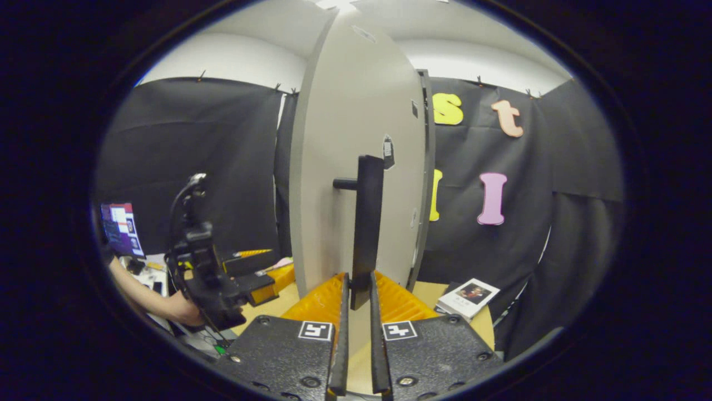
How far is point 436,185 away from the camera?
2.732 feet

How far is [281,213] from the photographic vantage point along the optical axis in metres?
0.943

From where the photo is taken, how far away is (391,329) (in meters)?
0.063

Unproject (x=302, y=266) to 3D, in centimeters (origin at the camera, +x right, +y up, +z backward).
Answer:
(-4.0, -5.0, -11.6)

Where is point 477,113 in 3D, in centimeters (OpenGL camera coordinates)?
(63.9, 55.3, -68.0)

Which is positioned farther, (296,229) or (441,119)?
(441,119)

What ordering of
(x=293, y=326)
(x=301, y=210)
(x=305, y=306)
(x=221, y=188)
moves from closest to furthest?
1. (x=293, y=326)
2. (x=305, y=306)
3. (x=301, y=210)
4. (x=221, y=188)

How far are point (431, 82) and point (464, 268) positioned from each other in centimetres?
122.6

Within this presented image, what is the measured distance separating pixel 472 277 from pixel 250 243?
128.1 centimetres

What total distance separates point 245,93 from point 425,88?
2.997 feet

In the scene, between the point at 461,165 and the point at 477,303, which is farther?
the point at 461,165

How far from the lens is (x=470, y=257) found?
2.585 feet

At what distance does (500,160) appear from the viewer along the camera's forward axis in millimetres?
671

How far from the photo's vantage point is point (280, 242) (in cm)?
99.0

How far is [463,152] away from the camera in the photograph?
75.7 centimetres

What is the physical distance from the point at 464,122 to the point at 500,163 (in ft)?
0.999

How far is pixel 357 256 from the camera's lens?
122 mm

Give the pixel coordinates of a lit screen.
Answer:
(119, 228)

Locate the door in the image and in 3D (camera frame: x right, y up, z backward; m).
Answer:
(345,167), at (-0.011, 0.035, -0.144)
